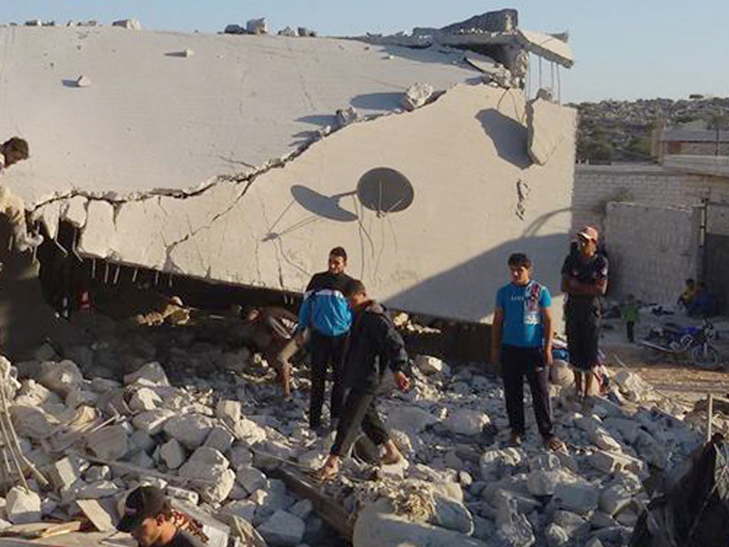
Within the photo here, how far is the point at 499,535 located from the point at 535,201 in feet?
12.3

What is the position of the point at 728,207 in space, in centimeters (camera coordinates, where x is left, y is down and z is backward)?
(-563, -103, -2000)

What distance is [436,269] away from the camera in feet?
31.4

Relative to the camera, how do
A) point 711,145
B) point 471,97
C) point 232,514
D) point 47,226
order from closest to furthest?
point 232,514 < point 47,226 < point 471,97 < point 711,145

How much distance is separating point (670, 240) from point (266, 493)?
1573 centimetres

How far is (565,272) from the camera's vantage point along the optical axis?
8608mm

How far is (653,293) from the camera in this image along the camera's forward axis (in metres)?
22.0

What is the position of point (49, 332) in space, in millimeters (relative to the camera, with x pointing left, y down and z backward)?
(2289, 434, -8976)

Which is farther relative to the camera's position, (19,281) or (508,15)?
(508,15)

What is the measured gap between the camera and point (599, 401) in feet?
29.2

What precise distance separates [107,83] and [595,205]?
1674 cm

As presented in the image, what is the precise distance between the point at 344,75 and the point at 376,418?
424 cm

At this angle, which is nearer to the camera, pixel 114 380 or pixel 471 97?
pixel 114 380

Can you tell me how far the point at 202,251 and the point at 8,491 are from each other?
9.06 ft

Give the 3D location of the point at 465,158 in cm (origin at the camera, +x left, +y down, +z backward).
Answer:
(-78, -90, -983)

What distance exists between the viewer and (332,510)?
6.59m

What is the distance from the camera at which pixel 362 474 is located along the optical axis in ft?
23.4

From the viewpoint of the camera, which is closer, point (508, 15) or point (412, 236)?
point (412, 236)

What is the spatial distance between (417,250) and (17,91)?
3.38 meters

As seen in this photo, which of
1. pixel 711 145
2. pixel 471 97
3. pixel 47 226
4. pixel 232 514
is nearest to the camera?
pixel 232 514

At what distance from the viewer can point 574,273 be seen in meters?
8.45

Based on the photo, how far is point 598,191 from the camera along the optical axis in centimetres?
2703

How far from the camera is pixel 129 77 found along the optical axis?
10390mm
